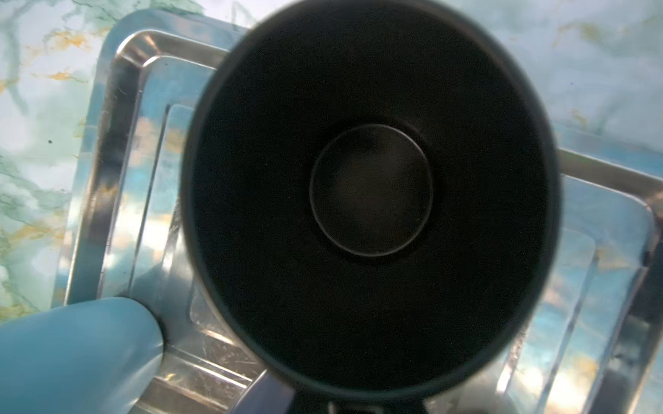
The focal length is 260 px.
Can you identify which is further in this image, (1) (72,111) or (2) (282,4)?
(1) (72,111)

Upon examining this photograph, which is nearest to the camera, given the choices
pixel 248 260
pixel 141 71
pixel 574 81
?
pixel 248 260

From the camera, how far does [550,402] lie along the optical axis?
143 mm

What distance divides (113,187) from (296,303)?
16.3 cm

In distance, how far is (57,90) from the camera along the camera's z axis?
18.2 cm

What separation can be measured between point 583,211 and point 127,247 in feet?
0.91

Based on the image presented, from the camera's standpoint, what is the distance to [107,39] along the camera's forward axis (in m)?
0.16

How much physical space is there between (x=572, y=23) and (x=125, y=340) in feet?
0.97

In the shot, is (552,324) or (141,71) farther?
(141,71)

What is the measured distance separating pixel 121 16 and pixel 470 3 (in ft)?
0.70

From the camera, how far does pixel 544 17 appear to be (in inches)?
4.81

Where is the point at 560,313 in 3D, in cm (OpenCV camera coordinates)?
(12.7, 5.6, 13.6)

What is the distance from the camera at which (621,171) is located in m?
0.12

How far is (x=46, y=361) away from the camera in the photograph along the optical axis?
0.13 metres

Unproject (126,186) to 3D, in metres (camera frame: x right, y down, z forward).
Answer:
(-0.135, -0.013, 0.179)

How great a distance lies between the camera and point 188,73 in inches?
6.40

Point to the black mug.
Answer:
(372, 188)

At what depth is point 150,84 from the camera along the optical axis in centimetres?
16.8
